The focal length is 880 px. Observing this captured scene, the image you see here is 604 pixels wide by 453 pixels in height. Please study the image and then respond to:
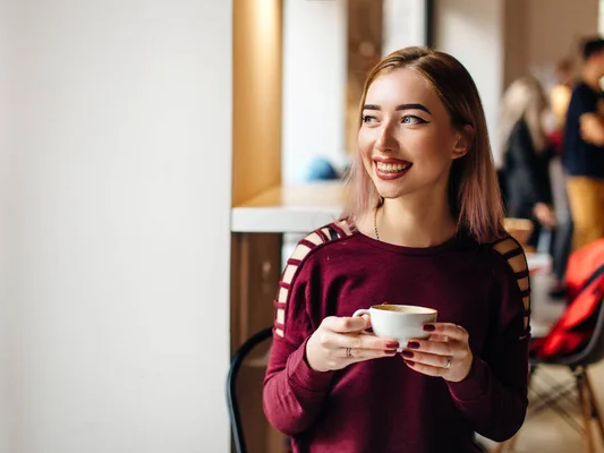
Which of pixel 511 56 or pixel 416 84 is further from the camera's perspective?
pixel 511 56

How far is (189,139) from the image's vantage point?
67.6 inches

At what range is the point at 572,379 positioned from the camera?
408 centimetres

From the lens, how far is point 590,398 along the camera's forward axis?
282 cm

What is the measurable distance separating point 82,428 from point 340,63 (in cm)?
651

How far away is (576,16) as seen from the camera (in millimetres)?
8611

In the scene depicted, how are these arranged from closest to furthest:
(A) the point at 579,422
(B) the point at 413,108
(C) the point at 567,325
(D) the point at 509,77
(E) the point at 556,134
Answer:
(B) the point at 413,108, (C) the point at 567,325, (A) the point at 579,422, (E) the point at 556,134, (D) the point at 509,77

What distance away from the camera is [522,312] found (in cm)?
140

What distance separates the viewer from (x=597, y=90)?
4738mm

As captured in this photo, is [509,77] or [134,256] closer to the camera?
[134,256]

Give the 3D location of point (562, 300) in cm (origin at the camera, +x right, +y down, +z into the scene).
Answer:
(177, 51, 604)

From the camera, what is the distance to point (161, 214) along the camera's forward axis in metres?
1.74

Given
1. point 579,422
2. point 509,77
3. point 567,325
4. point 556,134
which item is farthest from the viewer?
point 509,77

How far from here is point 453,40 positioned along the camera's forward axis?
6.66 metres

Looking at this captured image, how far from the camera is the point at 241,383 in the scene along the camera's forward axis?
2.06 m

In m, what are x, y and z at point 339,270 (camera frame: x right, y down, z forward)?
(0.06, 0.07, 1.37)

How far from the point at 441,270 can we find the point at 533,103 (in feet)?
12.2

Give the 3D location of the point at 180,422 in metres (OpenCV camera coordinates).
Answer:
(-0.24, 0.40, 1.78)

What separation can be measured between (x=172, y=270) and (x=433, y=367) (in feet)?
2.28

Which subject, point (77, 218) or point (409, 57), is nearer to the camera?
point (409, 57)

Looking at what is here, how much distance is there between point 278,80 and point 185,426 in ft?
5.04

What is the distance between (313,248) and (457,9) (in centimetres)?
564

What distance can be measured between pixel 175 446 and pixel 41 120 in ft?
2.31
